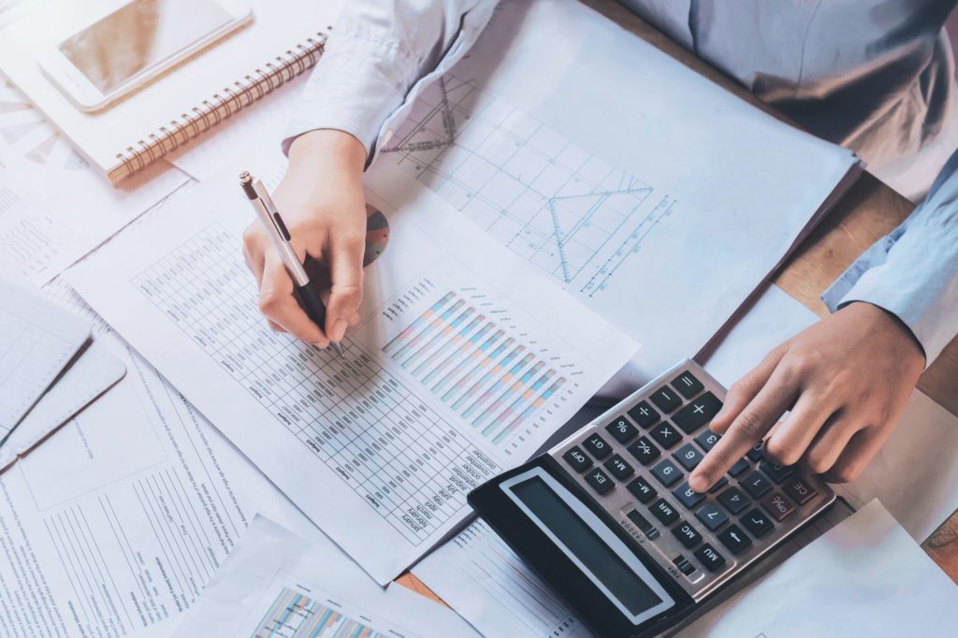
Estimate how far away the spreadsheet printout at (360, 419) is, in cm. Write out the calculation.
Edges: (157, 208), (471, 512)
Actual size: about 30.0 cm
Size in pixels = sqrt((471 - 157)^2 + (512 - 208)^2) = 437 px
Focal length: about 830 px
Depth = focal length * actual size / size in pixels = 830 * 30.0 / 437 = 57.0 cm
